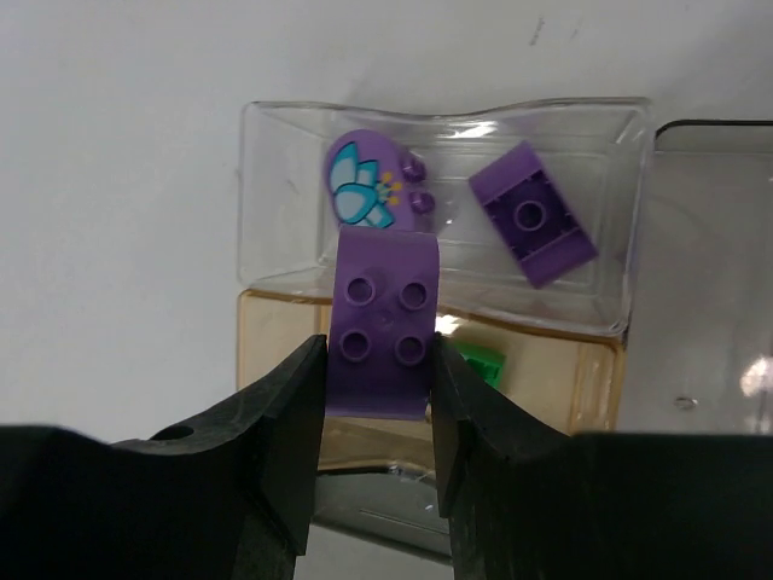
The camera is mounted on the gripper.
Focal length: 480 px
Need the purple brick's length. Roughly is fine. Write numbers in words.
six centimetres
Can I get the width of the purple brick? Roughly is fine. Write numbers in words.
three centimetres
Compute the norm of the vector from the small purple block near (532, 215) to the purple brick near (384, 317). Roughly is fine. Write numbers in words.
ten centimetres
